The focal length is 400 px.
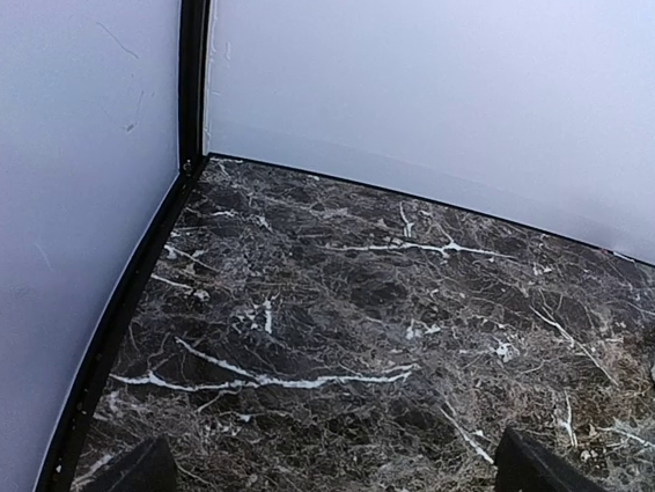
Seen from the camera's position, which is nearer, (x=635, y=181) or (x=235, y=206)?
(x=235, y=206)

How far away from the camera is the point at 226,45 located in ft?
1.538

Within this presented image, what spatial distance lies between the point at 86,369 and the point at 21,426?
106 mm

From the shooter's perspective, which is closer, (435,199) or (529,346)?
(529,346)

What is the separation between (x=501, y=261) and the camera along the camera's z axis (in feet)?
1.708

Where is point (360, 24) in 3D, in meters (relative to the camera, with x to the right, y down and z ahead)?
(0.041, -0.274, 0.441)

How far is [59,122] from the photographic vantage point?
245 millimetres

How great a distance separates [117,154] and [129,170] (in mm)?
40

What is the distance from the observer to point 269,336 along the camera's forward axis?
1.213 ft

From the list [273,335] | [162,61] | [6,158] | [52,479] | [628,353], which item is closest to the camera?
[6,158]

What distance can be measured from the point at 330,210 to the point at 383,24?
25.0 cm

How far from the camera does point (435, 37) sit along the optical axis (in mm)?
442

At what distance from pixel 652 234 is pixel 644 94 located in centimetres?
32.1

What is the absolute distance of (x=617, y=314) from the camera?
0.500m

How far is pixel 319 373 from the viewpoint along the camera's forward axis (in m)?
0.353

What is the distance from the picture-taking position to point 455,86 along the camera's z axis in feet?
1.590

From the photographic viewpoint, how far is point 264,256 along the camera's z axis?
17.26 inches

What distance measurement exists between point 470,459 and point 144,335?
32.6cm

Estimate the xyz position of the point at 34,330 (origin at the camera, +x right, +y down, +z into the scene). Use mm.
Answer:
(-233, 66, 251)

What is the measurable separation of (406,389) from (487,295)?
0.183m

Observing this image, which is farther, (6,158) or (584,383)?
(584,383)

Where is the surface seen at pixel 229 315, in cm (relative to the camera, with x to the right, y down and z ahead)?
(-9.5, 6.7, 37.6)

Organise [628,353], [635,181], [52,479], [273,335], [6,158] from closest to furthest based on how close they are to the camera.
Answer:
1. [6,158]
2. [52,479]
3. [273,335]
4. [628,353]
5. [635,181]
